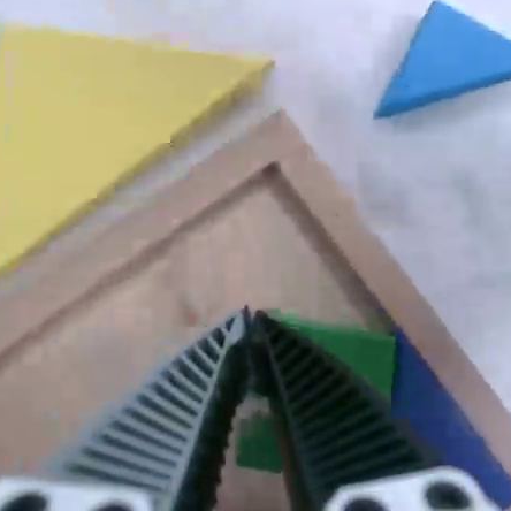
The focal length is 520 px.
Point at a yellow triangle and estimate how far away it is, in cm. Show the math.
Position in the image: (75, 131)
Opposite edges: (4, 25), (120, 185)
Span in pixels = sqrt((120 - 4)^2 + (185 - 25)^2) = 198 px
Real span ≈ 4.8 cm
Depth = focal length * real span / span in pixels = 520 * 4.8 / 198 = 12.6 cm
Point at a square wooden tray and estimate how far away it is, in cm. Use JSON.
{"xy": [341, 227], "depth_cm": 13.0}
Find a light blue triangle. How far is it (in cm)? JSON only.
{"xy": [454, 61], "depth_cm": 13.5}
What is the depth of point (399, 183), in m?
0.140
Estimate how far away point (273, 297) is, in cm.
13.3
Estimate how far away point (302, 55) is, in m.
0.141
